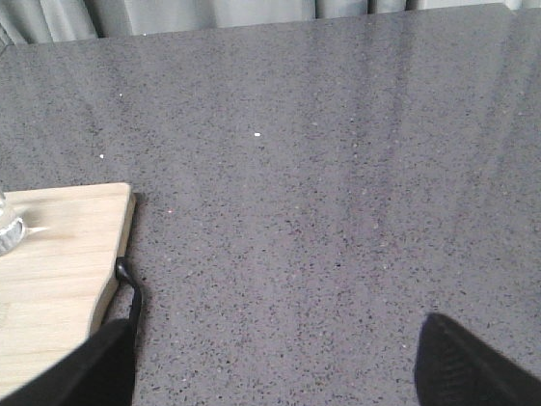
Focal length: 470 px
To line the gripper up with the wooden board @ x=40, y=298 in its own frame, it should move 17 centimeters left and 10 centimeters down.
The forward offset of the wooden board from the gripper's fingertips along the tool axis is 20 centimeters.
